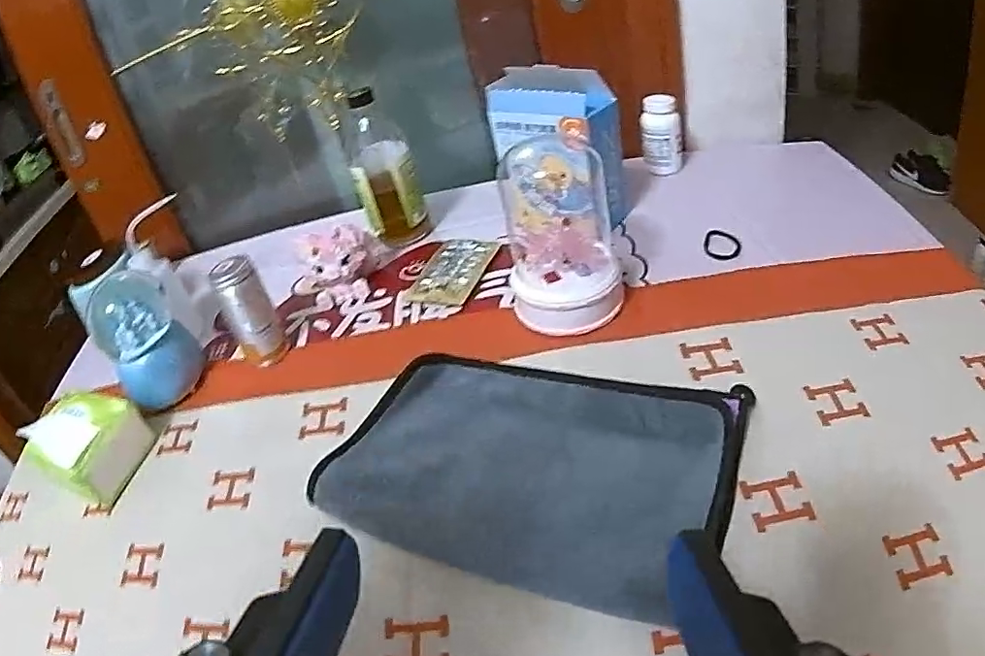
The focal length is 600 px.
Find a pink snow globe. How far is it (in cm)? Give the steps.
Location: (566, 278)
Edge pixels: (510, 238), (609, 220)
Size in the image = √((609 - 510)² + (238 - 220)²) = 101 px
True size ≈ 8.9 cm
Distance from the camera = focal length · true size / size in the image = 600 · 8.9 / 101 = 52.9 cm
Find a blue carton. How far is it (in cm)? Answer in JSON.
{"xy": [534, 98], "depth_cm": 56.1}
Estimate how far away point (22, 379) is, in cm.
122.6
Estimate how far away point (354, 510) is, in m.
0.419
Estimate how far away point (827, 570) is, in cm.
34.4
